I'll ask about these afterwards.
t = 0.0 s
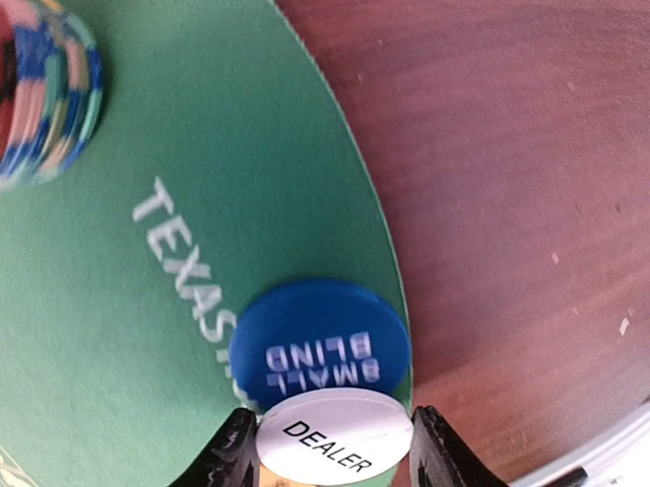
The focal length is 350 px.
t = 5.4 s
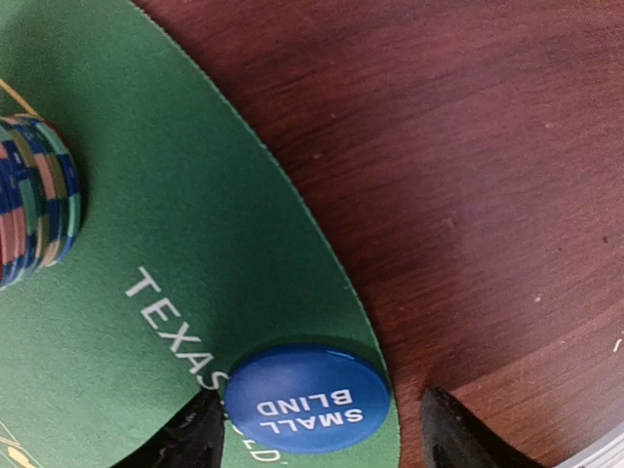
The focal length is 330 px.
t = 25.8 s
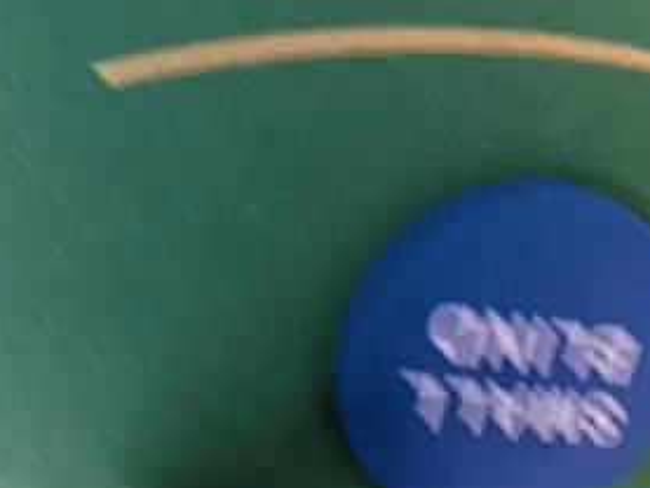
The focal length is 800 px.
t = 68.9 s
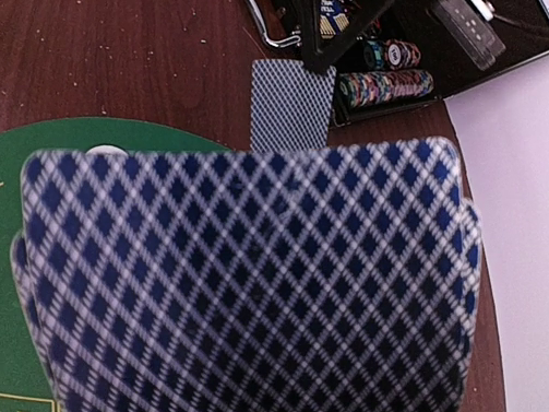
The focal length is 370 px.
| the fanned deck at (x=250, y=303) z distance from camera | 1.9 in. |
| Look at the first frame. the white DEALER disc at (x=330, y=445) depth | 3.3 in. |
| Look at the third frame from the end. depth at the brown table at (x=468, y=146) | 2.7 in. |
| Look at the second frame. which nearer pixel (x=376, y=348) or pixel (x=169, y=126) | Pixel (x=169, y=126). |
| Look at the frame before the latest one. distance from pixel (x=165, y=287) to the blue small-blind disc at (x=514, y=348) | 1.7 in. |
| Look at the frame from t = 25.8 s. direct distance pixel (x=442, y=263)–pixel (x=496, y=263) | 0.3 in. |
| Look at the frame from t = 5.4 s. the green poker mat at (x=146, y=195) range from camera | 2.7 in. |
